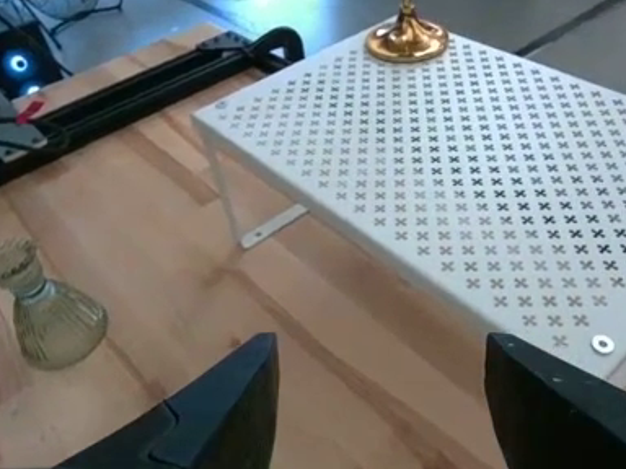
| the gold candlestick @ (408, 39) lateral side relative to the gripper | right |
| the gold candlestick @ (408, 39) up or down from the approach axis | up |
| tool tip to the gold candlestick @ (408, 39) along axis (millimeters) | 353 |
